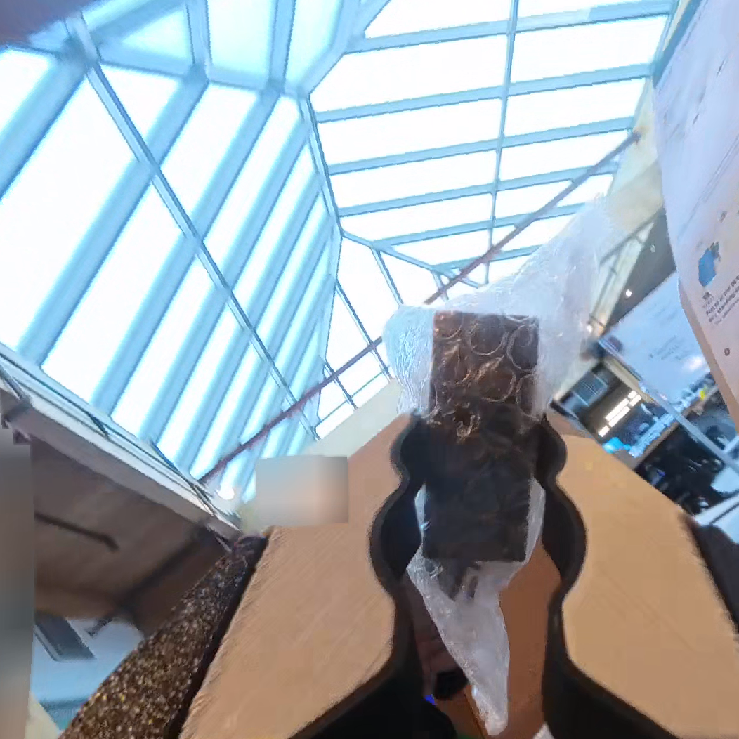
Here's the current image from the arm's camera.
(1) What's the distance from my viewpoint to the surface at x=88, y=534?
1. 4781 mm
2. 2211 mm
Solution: 1
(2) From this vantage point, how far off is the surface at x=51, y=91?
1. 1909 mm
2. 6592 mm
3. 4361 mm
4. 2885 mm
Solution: 3
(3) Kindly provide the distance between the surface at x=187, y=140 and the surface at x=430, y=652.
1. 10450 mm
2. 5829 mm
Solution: 2
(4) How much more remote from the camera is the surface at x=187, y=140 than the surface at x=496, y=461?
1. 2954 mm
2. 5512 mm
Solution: 2
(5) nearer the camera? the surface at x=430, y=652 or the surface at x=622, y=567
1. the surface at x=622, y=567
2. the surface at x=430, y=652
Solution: 1
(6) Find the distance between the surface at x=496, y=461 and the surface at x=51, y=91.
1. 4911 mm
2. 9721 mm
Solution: 1
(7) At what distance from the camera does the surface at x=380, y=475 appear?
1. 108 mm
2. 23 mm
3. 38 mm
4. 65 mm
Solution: 1
